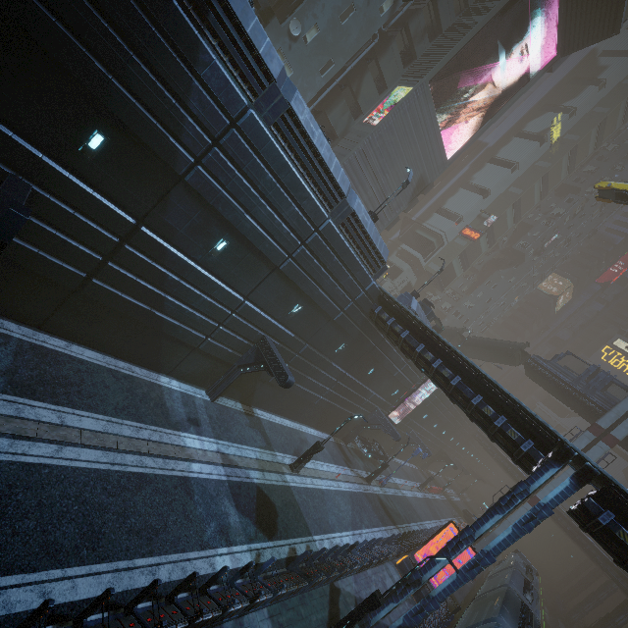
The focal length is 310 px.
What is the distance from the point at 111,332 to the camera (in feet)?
45.9

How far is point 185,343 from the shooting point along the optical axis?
53.3 ft

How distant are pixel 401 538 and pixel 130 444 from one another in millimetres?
19683

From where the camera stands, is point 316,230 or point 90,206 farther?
point 316,230

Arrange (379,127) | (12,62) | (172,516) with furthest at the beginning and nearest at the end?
(379,127), (172,516), (12,62)

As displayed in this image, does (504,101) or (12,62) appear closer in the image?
(12,62)

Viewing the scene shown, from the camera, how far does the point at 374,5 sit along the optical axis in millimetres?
22469

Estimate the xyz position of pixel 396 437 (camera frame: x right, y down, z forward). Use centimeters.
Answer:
(769, 1142, 2911)

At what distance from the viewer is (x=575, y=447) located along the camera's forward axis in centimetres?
1245

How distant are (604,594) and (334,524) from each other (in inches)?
2641

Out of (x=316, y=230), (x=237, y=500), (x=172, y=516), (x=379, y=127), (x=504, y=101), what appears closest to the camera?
(x=172, y=516)

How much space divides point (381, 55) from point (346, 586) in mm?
36648

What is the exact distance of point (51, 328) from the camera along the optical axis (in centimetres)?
1269

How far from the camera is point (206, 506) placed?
12391 mm

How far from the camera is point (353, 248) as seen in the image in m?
18.7

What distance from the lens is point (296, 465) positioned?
1942 centimetres

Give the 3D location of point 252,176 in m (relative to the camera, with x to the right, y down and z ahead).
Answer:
(-2.50, -5.63, 12.82)

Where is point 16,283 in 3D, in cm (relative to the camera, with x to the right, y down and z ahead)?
(-1066, -111, 1124)

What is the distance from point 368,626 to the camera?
45.1 ft

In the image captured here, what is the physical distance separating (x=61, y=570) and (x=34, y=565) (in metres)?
0.60

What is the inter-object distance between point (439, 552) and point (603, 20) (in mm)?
45040

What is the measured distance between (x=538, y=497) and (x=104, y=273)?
3942 cm

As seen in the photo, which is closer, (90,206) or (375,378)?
(90,206)
